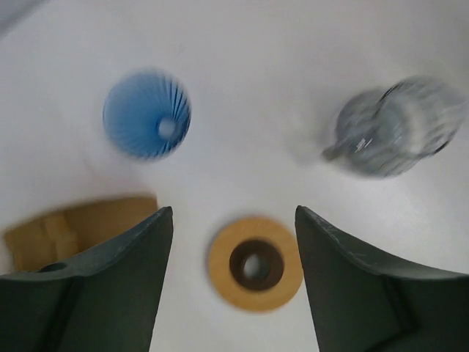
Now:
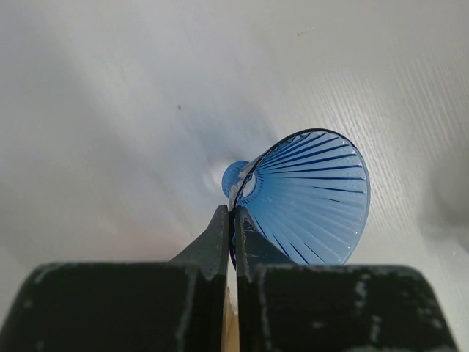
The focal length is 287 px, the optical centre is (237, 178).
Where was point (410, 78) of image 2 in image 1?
[244, 59]
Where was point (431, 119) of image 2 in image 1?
[266, 79]
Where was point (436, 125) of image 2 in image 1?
[270, 82]
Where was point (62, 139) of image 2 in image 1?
[55, 129]
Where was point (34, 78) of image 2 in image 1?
[41, 100]
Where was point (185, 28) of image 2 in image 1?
[114, 60]
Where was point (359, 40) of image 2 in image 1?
[208, 46]
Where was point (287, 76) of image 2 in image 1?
[172, 73]
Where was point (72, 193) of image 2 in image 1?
[61, 159]
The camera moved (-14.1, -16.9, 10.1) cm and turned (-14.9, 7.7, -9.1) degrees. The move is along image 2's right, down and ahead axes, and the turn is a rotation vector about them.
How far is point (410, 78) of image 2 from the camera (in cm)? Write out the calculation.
Match in image 1: (244, 59)
Lens distortion: small
Corrected for the turn = (244, 59) rotated by (14.9, -7.7, 9.1) degrees = (232, -42)
Shift in x = 232 - 410 = -178 px
Pixels from centre = 232 - 237 = -5 px
Depth = (focal length * move right - pixels from centre * move ahead) / shift = (287 * (-14.1) - (-5) * 10.1) / (-178) = (-4046.7 - (-50.5)) / (-178) = -3996.2 / (-178) = 22.5 cm
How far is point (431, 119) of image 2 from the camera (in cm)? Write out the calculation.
Match in image 1: (266, 79)
Lens distortion: small
Corrected for the turn = (266, 79) rotated by (14.9, -7.7, 9.1) degrees = (252, -10)
Shift in x = 252 - 431 = -179 px
Pixels from centre = 252 - 237 = 15 px
Depth = (focal length * move right - pixels from centre * move ahead) / shift = (287 * (-14.1) - 15 * 10.1) / (-179) = (-4046.7 - 151.5) / (-179) = -4198.2 / (-179) = 23.5 cm
